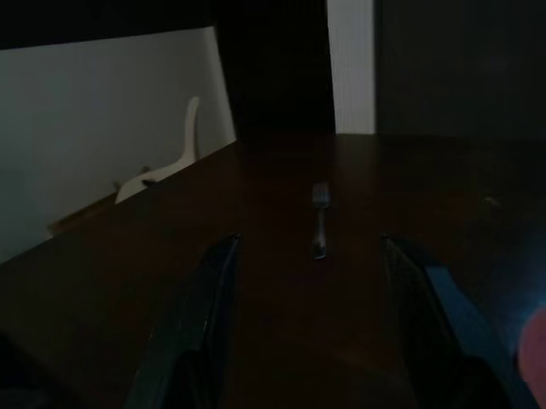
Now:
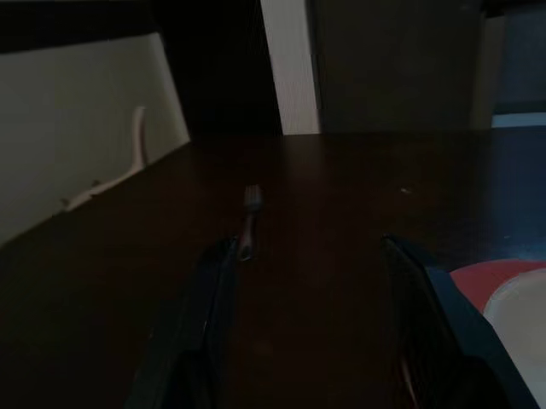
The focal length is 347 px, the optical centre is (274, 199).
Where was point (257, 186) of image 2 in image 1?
[326, 183]
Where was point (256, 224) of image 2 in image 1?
[328, 222]
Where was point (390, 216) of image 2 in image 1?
[474, 225]
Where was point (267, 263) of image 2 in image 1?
[345, 263]
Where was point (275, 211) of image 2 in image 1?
[347, 211]
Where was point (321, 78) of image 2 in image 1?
[381, 78]
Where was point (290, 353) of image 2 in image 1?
[383, 359]
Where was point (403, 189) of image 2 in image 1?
[485, 198]
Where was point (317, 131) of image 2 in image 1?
[373, 131]
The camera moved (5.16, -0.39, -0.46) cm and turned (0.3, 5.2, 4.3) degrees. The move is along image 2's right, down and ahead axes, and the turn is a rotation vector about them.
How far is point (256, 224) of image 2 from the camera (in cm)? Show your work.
In image 1: (328, 222)
Lens distortion: small
Without the rotation = (328, 222) rotated by (-0.3, -5.2, -4.3) degrees = (298, 221)
Disparity in x = 298 − 256 = 42 px
Pixels from centre = 298 − 274 = 24 px
Depth = (focal length × move right − pixels from centre × move ahead) ÷ disparity = (347 × 5.16 − 24 × (-0.46)) ÷ 42 = (1790.52 − (-11.04)) ÷ 42 = 1801.56 ÷ 42 = 42.9 cm
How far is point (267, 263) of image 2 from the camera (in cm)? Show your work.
In image 1: (345, 263)
Lens distortion: small
Without the rotation = (345, 263) rotated by (-0.3, -5.2, -4.3) degrees = (317, 260)
Disparity in x = 317 − 267 = 50 px
Pixels from centre = 317 − 274 = 43 px
Depth = (focal length × move right − pixels from centre × move ahead) ÷ disparity = (347 × 5.16 − 43 × (-0.46)) ÷ 50 = (1790.52 − (-19.78)) ÷ 50 = 1810.3 ÷ 50 = 36.2 cm
